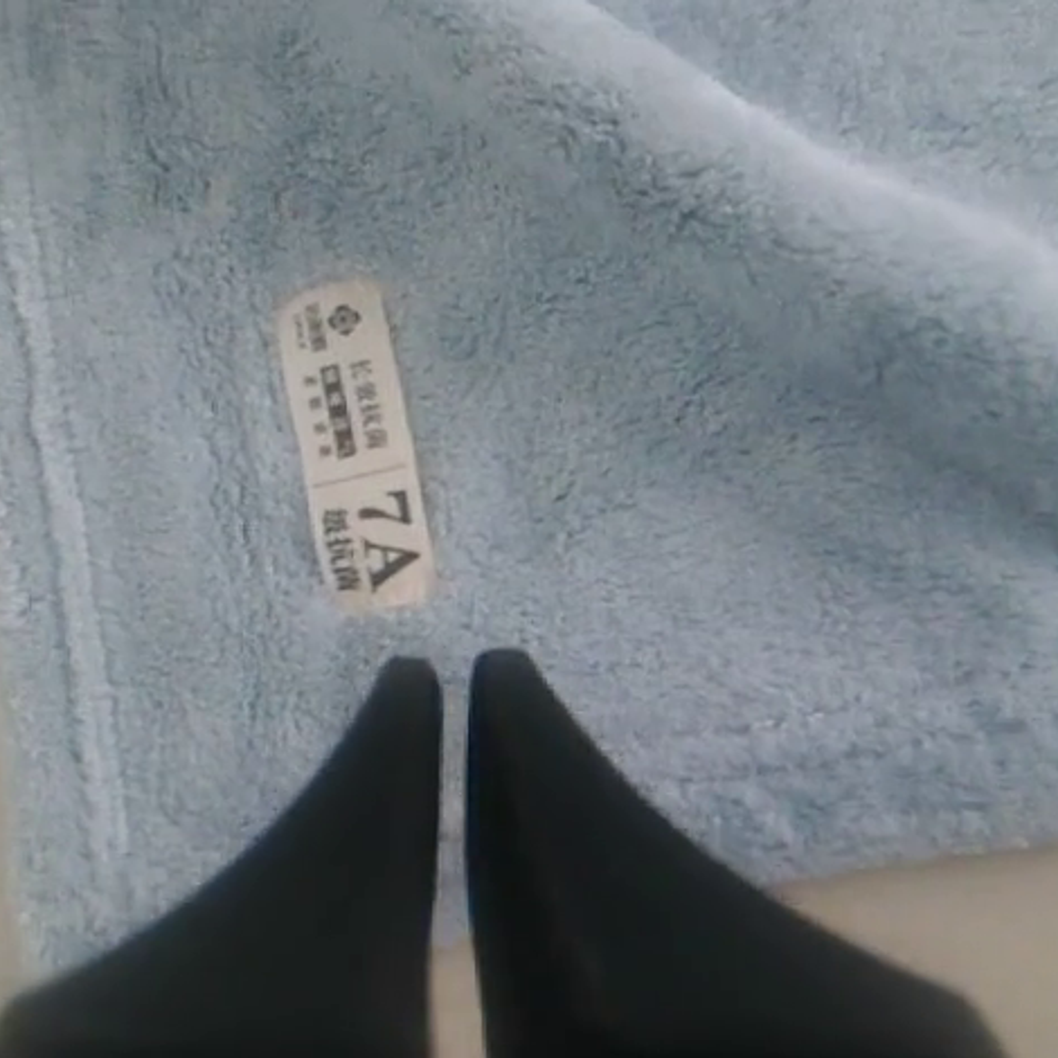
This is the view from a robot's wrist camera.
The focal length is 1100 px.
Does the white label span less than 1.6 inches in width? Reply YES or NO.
YES.
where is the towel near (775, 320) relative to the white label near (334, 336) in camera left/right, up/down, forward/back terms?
2.9 inches to the right, 0.0 inches up, 0.6 inches back.
